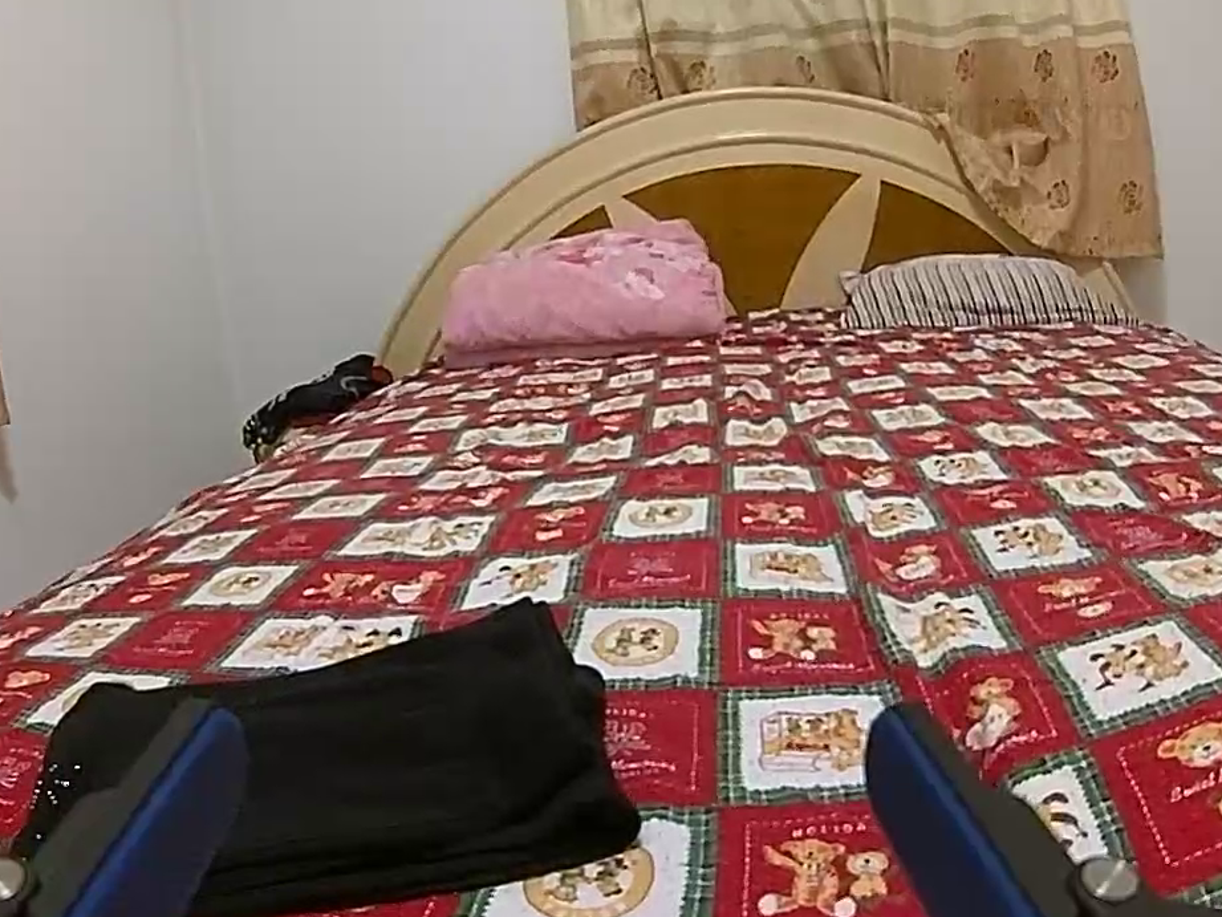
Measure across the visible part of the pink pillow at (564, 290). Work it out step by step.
Real span ≈ 56.0 cm
Endpoints: (448, 302), (720, 275)
Apparent span = √((720 - 448)² + (302 - 275)²) = 273 px
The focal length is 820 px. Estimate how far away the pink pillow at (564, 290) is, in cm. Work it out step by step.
Distance from the camera = focal length · real span / apparent span = 820 · 56.0 / 273 = 168.2 cm
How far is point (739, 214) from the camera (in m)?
1.804
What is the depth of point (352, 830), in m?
0.293
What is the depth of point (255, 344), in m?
2.216
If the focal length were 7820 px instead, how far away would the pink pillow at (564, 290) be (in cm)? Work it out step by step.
Distance from the camera = focal length · real span / apparent span = 7820 · 56.0 / 273 = 1604.1 cm
